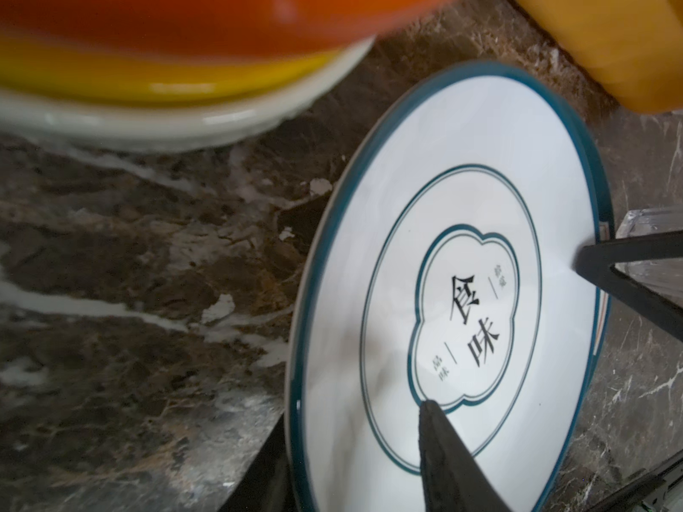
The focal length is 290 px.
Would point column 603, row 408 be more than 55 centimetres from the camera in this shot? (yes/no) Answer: no
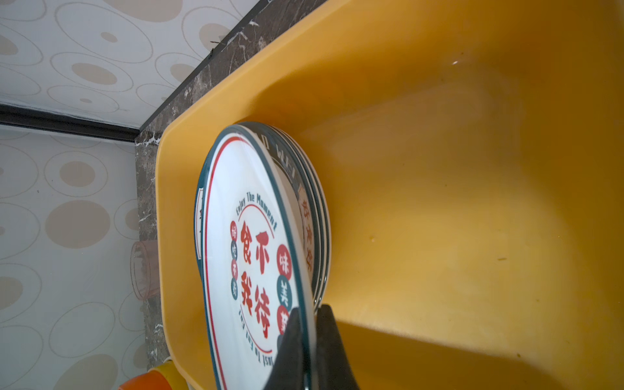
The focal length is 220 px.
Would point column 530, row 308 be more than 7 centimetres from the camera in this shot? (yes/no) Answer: yes
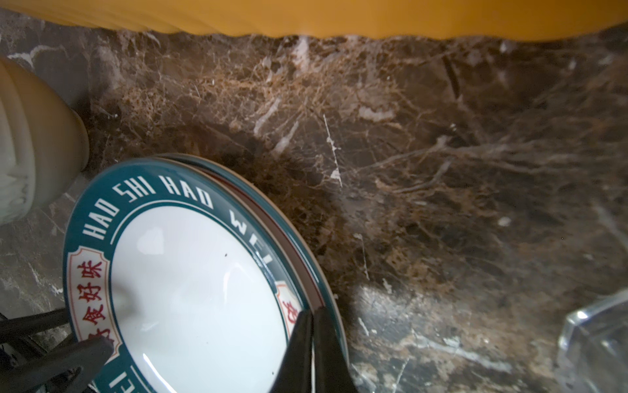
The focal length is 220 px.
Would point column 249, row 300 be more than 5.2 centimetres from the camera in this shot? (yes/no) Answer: yes
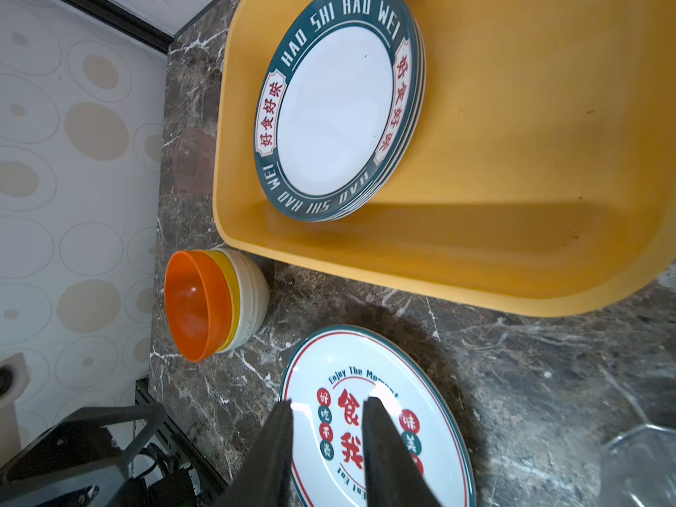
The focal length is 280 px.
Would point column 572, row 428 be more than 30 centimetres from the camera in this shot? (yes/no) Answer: no
